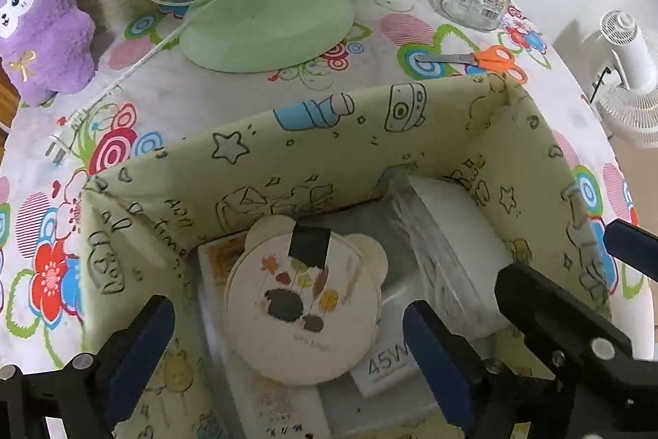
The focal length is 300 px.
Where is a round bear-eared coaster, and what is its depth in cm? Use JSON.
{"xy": [304, 305], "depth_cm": 13.5}
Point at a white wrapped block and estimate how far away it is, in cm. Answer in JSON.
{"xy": [457, 246], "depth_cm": 11.2}
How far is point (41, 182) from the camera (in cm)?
23.1
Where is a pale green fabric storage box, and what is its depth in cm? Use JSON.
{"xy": [323, 132], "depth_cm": 10.7}
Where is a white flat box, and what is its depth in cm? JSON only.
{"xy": [284, 414], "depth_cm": 13.1}
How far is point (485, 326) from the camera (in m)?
0.096
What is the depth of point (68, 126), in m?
0.247
